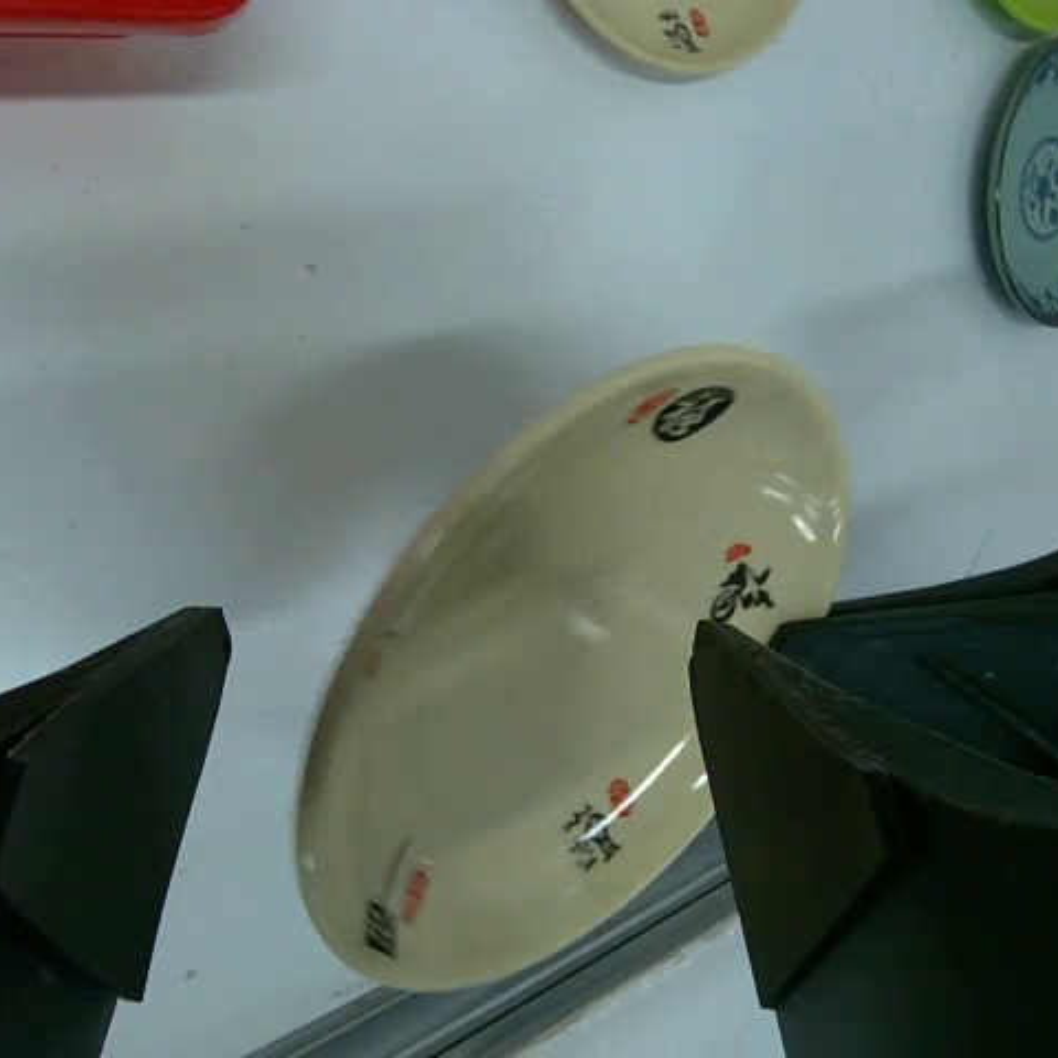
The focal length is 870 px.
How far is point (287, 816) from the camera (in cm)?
31.6
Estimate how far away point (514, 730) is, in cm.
19.3
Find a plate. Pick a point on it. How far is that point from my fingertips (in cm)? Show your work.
Where the fingertips would meet: at (451, 634), depth: about 14.9 cm
Plate: at (576, 662), depth: about 19.8 cm
Ahead = object depth - fingertip depth = 19.8 - 14.9 = 4.9 cm
Right of the fingertips: about 2.6 cm
Down from the fingertips: about 1.2 cm
Distance = sqrt(ahead^2 + right^2 + down^2) = sqrt(4.9^2 + 2.6^2 + 1.2^2) = 5.7 cm
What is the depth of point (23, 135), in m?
0.235
